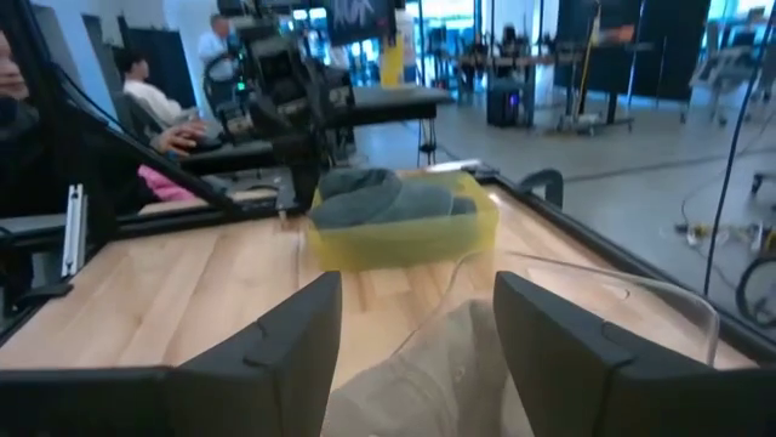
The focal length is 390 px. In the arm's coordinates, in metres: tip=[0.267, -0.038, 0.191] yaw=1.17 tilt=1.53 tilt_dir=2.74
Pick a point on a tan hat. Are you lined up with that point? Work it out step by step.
Tan hat: pixel (449, 376)
Spot straight below the gripper: below the image
Offset right in the image ≈ 0.014 m
Offset up in the image ≈ 0.056 m
Image right, in the arm's axes = (cos(yaw), sin(yaw)) = (cos(1.17), sin(1.17)) = (0.390, 0.921)
Image up, in the arm's axes = (-sin(yaw), cos(yaw)) = (-0.921, 0.390)
Move = offset right * image right + offset up * image up = 0.014 * (0.390, 0.921) + 0.056 * (-0.921, 0.390) = (-0.046, 0.035) m
Goal = tip + move = (0.267, -0.038) + (-0.046, 0.035) = (0.221, -0.003) m
Distance to move = sqrt((-0.046)^2 + 0.035^2) = 0.058 m
Lined up (within 0.02 m)? 0.058 >= 0.02, so no
